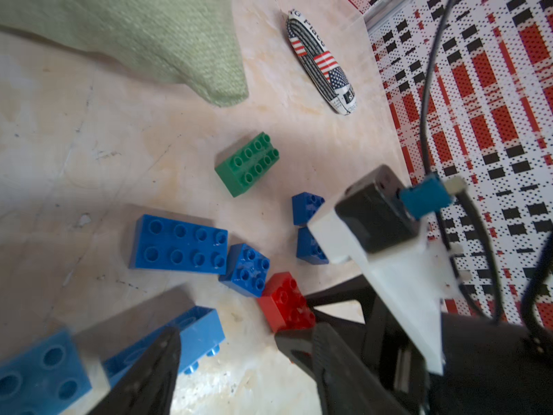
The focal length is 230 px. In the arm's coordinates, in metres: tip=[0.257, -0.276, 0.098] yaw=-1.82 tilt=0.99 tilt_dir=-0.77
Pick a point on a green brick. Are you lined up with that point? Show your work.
Green brick: pixel (243, 169)
Going straight down, the gripper lands at: (187, 324)
Error right in the image ≈ 0.048 m
Error up in the image ≈ 0.114 m
Image right, in the arm's axes = (cos(yaw), sin(yaw)) = (cos(-1.82), sin(-1.82)) = (-0.247, -0.969)
Image up, in the arm's axes = (-sin(yaw), cos(yaw)) = (0.969, -0.247)
Move = error right × image right + error up × image up = 0.048 × (-0.247, -0.969) + 0.114 × (0.969, -0.247) = (0.099, -0.075) m
New position = tip + move = (0.257, -0.276) + (0.099, -0.075) = (0.356, -0.351) m
Length of the move = √(0.099² + (-0.075)²) = 0.124 m
Lined up (within 0.02 m)? 0.124 ≥ 0.02, so no
